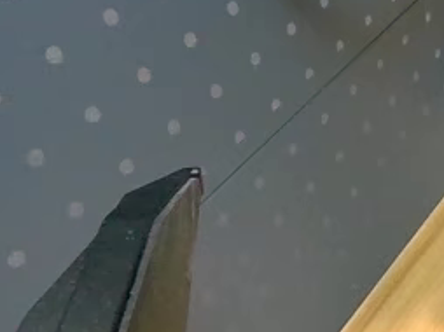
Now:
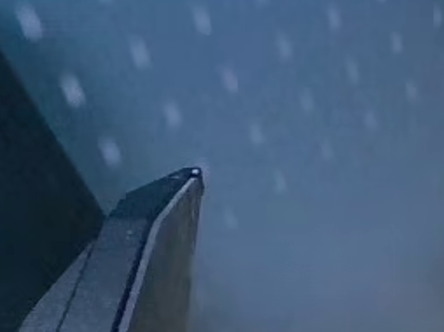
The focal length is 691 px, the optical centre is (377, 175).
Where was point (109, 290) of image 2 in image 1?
on the gripper
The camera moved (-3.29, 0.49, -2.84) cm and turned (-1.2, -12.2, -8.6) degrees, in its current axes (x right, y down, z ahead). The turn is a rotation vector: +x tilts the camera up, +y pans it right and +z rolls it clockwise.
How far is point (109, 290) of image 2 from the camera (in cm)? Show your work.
Same point in image 1: it moves with the camera, so can't triangulate
Estimated depth ≈ 9.1 cm
